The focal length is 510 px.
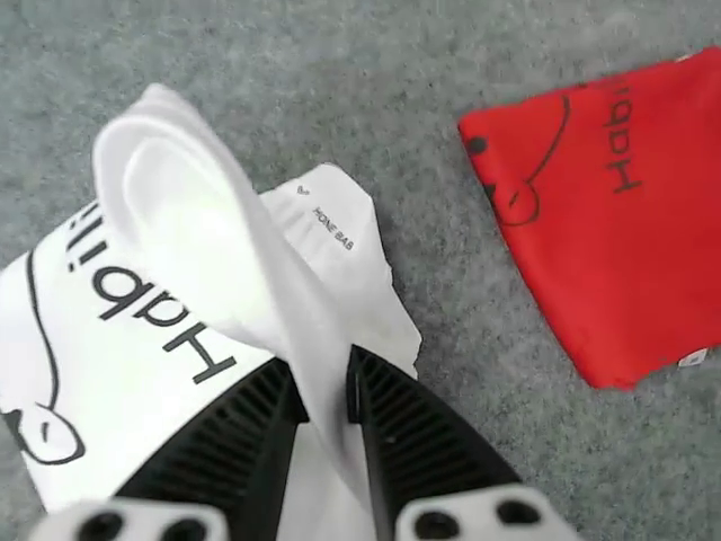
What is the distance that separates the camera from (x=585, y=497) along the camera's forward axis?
254 millimetres

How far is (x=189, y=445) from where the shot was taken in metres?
0.090

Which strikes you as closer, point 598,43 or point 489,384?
point 489,384

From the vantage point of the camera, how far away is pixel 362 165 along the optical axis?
0.259 m

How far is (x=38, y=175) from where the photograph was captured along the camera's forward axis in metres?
0.230

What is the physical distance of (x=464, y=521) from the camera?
0.071m

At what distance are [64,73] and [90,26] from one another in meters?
0.027

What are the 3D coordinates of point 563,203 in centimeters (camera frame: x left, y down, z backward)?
(-10.8, -3.1, -25.8)

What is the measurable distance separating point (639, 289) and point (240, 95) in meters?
0.217

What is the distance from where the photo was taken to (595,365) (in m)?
0.242

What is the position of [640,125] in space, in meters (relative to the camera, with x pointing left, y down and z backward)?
(-0.153, -0.073, -0.270)

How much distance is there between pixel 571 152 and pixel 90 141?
23.4 cm

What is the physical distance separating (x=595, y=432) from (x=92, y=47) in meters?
0.308

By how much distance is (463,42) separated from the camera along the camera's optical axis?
0.281 meters

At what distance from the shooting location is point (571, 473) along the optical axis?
254 mm

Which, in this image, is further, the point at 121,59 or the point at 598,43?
the point at 598,43

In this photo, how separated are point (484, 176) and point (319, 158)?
84 millimetres

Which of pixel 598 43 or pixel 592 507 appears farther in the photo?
pixel 598 43

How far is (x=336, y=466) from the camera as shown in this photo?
125 mm

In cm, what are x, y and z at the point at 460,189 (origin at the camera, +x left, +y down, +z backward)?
(-5.8, -4.0, -26.7)

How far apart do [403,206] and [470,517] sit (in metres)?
0.199
